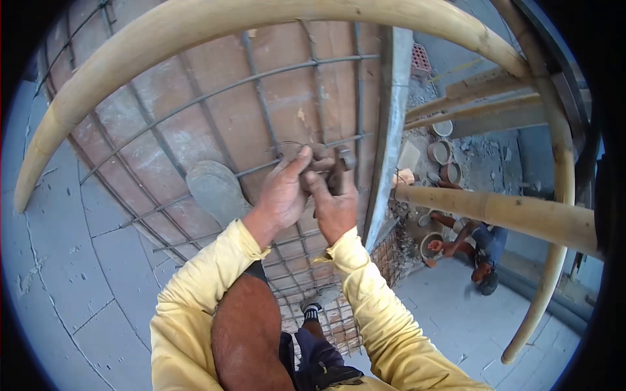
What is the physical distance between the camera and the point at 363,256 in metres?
0.301

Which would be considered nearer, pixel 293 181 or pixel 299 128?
pixel 293 181

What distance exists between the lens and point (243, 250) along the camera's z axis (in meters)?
0.273

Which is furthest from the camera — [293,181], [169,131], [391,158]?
[391,158]

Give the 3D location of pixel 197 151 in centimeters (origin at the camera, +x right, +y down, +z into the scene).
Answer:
(-22.1, -11.0, 36.3)

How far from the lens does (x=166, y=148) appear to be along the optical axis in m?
0.329

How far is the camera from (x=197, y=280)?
0.811 ft

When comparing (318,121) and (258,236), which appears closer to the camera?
(258,236)

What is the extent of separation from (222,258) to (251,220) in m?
0.072

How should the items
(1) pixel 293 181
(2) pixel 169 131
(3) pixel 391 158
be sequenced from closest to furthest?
(1) pixel 293 181
(2) pixel 169 131
(3) pixel 391 158

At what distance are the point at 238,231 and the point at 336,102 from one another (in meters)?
0.309

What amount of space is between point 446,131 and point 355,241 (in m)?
2.109

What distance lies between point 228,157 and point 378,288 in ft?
1.224

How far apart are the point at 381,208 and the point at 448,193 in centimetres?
22.2

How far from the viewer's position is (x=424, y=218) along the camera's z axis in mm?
1919

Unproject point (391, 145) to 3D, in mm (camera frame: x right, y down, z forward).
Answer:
(193, -133, 405)

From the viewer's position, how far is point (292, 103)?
0.347 metres

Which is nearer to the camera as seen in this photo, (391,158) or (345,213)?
(345,213)

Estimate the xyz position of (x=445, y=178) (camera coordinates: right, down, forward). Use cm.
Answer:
(153.5, -28.9, 177.4)

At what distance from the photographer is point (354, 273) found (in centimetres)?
29.4

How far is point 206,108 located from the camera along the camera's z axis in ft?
0.973

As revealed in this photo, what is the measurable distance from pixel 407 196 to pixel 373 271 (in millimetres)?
441

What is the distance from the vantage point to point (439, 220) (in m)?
1.906
